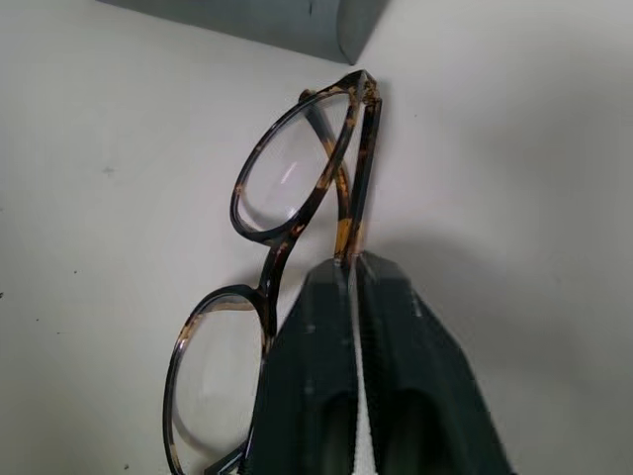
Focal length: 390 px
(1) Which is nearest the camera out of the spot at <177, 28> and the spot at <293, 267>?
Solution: The spot at <293, 267>
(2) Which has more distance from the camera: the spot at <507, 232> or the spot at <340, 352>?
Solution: The spot at <507, 232>
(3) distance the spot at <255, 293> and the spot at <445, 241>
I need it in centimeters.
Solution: ~5.6cm
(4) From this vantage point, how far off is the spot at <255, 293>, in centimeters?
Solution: ~11.5cm
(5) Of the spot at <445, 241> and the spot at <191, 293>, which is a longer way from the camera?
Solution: The spot at <191, 293>
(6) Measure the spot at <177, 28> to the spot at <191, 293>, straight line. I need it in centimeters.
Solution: ~11.9cm
